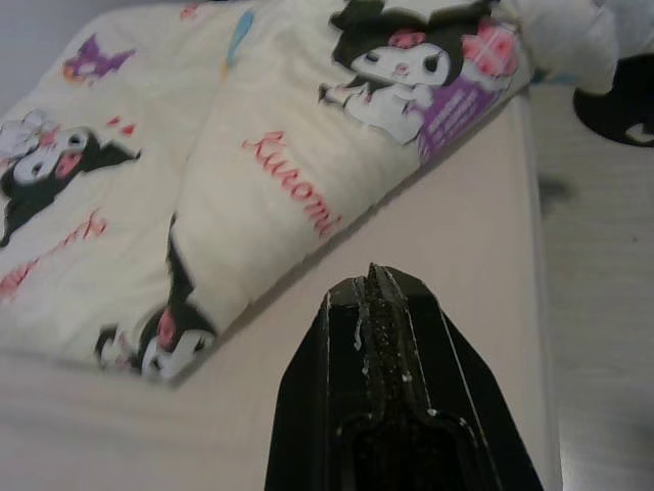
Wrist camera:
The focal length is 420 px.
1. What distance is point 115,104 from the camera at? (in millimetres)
671 mm
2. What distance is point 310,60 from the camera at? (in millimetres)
497 mm
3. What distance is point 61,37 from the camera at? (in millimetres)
836 mm
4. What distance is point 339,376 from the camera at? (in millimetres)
67 mm
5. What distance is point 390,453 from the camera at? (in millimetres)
60 mm
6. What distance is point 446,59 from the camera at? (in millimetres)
464 mm
